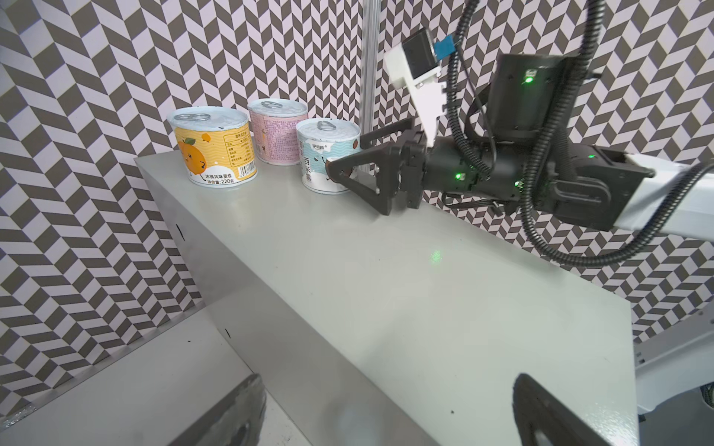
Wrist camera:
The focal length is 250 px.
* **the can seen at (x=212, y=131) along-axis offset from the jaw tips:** 0.218 meters.
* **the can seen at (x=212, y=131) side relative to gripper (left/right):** Left.
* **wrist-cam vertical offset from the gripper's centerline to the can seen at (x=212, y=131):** Up by 0.070 meters.
